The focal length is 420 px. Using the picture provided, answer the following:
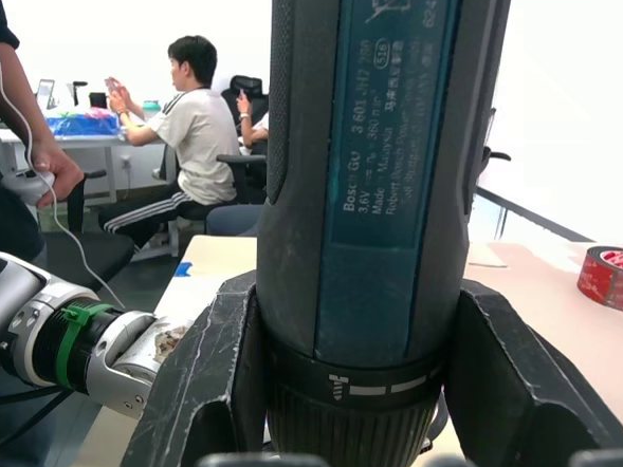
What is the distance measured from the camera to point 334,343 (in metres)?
0.068

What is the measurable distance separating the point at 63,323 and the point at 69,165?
1.946 feet

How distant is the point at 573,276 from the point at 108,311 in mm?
593

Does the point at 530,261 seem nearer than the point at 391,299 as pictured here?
No

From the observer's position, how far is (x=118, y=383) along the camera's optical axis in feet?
0.822

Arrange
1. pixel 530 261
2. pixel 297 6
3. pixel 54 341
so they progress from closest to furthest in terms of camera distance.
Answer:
pixel 297 6 < pixel 54 341 < pixel 530 261

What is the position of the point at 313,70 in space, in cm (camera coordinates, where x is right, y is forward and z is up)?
(0.0, 5.9, 2.3)

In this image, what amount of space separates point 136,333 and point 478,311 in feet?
0.807

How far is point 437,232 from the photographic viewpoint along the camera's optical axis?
6.2 centimetres

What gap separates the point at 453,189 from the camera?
0.062 m

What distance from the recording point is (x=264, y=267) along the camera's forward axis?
0.072 m

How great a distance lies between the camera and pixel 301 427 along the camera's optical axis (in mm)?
78

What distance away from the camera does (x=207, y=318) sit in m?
0.070

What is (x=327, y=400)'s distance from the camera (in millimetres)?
72

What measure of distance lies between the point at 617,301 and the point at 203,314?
22.87 inches

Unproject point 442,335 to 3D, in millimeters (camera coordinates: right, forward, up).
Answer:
(23, 73, -18)

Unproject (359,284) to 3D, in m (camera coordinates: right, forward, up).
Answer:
(0.007, 0.064, -0.008)

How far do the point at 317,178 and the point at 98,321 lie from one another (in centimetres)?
26.2

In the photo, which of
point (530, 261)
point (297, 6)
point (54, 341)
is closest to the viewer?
point (297, 6)

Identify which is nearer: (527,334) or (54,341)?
(527,334)

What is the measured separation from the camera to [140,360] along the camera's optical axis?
0.249 m

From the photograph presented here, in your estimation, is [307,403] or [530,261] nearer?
[307,403]
